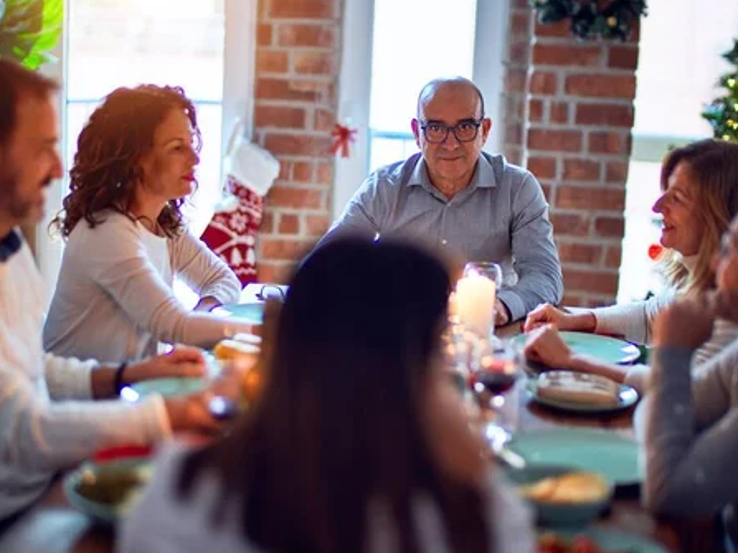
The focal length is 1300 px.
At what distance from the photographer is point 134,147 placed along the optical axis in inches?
108

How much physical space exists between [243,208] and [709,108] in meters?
1.77

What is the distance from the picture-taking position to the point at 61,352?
2686mm

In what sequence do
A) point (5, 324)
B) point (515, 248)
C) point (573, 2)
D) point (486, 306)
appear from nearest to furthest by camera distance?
point (5, 324), point (486, 306), point (515, 248), point (573, 2)

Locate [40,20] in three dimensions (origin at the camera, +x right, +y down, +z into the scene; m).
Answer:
(-1.07, -0.83, 4.22)

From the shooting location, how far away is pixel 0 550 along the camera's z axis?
1.54m

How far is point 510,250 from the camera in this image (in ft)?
11.6

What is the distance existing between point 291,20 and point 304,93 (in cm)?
24

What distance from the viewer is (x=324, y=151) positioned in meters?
4.43

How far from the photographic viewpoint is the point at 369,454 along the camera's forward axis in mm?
1209

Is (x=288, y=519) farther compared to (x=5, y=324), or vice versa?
(x=5, y=324)

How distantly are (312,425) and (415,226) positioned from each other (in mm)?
2364

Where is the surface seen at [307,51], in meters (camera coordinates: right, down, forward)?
(-0.21, -0.76, 4.38)

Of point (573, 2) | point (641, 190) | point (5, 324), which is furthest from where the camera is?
point (641, 190)

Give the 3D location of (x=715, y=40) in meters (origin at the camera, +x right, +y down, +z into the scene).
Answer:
(1.44, -0.98, 5.42)

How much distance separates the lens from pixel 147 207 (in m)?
2.81

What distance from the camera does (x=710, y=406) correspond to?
2.06 m

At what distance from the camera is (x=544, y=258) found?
11.1 ft

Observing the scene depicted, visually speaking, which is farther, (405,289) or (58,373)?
(58,373)

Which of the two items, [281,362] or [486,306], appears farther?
[486,306]

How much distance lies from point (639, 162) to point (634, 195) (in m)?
0.32

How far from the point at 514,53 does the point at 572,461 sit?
2.66 meters

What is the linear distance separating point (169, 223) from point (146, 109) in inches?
12.8
